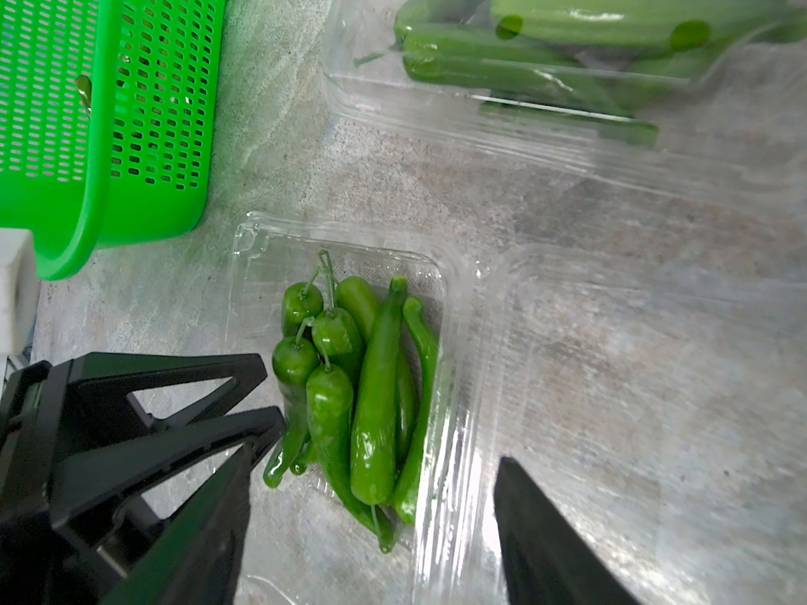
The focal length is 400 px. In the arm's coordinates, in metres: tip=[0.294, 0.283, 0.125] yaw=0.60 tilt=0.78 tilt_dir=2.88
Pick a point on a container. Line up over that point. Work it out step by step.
Container: pixel (746, 128)
Spot straight below the gripper: (507, 387)
Error right in the picture ~ 0.091 m
Error up in the picture ~ 0.099 m
Picture right, in the arm's axes = (cos(yaw), sin(yaw)) = (cos(0.60), sin(0.60)) = (0.825, 0.565)
Picture up, in the arm's axes = (-sin(yaw), cos(yaw)) = (-0.565, 0.825)
Move = error right * picture right + error up * picture up = 0.091 * (0.825, 0.565) + 0.099 * (-0.565, 0.825) = (0.019, 0.133) m
Goal = tip + move = (0.294, 0.283) + (0.019, 0.133) = (0.313, 0.416) m
Length of the move = sqrt(0.019**2 + 0.133**2) = 0.134 m
Lined up before moving (within 0.02 m)? 0.134 >= 0.02, so no
